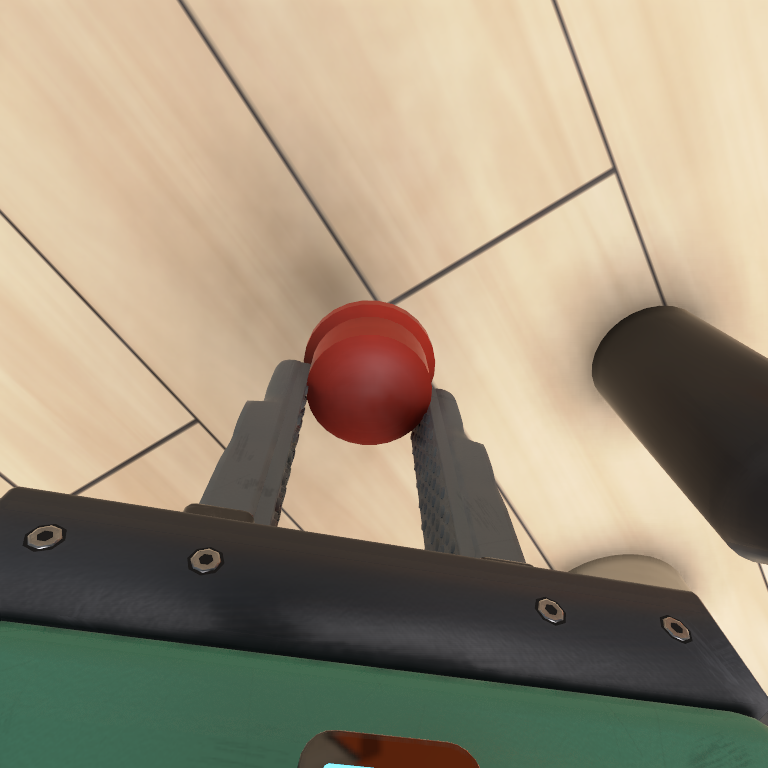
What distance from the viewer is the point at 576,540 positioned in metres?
0.320

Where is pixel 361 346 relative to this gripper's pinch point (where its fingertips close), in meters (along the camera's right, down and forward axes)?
(0.001, -0.016, -0.025)

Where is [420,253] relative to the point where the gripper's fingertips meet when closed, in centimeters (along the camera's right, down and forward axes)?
(2.4, -6.7, 6.7)

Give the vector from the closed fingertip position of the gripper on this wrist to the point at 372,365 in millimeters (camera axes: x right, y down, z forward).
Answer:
(4, -11, -24)

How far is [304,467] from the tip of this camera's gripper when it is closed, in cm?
13.6

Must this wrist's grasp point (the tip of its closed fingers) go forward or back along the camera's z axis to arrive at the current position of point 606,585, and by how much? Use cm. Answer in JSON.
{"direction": "back", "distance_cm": 8.4}

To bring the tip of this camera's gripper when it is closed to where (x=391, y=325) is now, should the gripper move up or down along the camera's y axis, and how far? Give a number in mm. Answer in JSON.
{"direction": "up", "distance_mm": 23}

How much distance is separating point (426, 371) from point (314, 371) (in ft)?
0.108

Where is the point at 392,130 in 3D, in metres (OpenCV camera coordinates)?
(0.004, -0.107, 0.207)

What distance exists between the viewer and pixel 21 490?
0.232 feet

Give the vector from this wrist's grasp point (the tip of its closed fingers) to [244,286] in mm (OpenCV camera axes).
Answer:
(-60, -52, 73)

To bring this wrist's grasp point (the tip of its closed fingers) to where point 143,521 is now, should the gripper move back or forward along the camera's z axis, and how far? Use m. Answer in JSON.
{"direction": "back", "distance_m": 0.094}

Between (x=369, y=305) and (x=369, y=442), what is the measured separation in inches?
1.70

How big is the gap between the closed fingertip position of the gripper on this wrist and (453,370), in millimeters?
106

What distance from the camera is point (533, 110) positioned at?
205 millimetres

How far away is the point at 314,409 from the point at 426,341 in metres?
0.042

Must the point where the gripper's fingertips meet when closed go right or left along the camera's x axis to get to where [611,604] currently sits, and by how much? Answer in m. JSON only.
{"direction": "right", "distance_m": 0.043}

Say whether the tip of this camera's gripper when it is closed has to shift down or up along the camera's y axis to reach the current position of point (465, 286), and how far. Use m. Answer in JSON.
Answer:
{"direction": "up", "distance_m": 0.053}

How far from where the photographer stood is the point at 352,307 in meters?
0.155

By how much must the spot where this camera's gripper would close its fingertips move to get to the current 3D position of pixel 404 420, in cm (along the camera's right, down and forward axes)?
(1.3, 0.6, -1.5)
